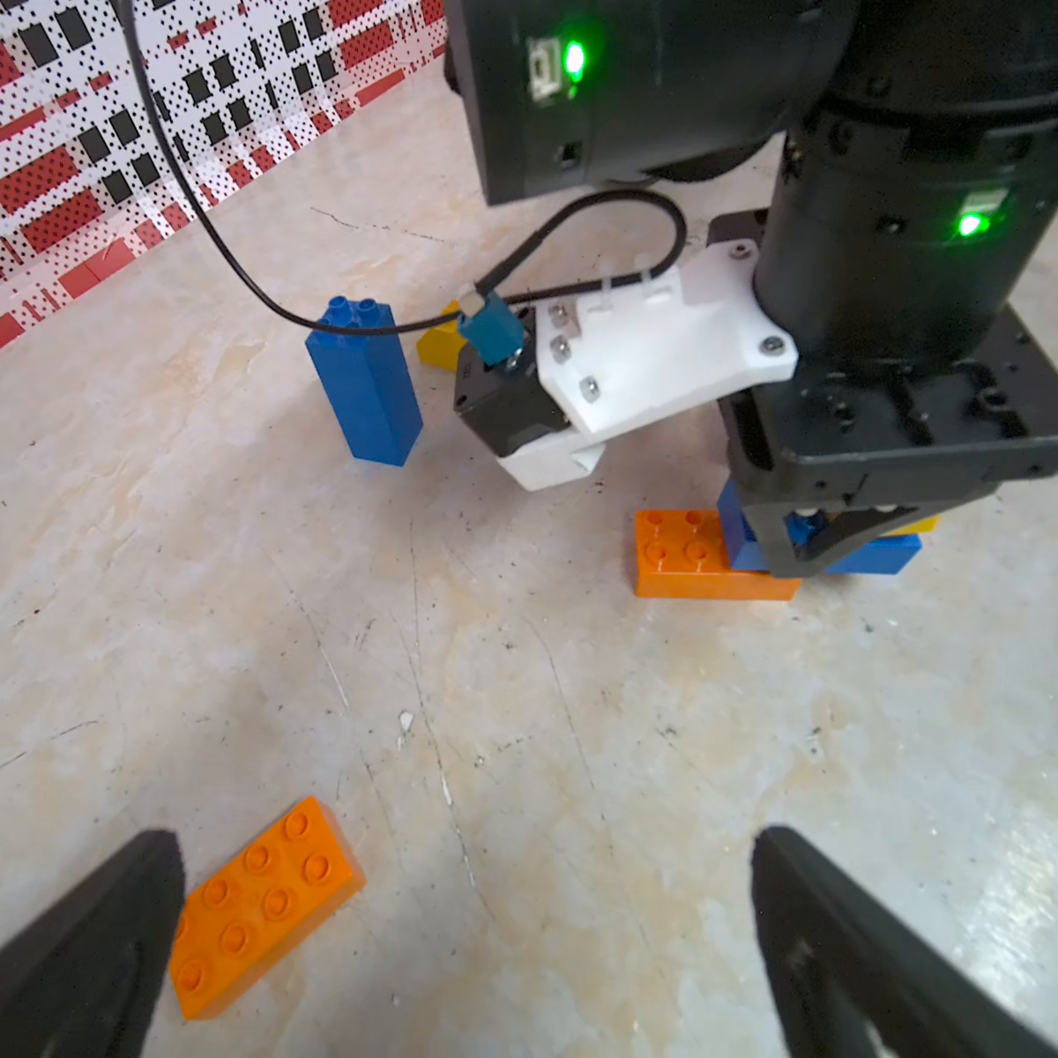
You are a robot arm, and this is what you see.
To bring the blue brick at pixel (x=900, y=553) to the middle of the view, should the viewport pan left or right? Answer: Right.
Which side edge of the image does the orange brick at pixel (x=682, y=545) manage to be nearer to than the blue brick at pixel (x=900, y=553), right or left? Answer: Left.
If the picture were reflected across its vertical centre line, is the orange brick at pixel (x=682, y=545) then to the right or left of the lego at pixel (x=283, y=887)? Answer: Left.
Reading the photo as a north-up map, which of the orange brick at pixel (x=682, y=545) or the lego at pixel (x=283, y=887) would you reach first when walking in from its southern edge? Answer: The lego.
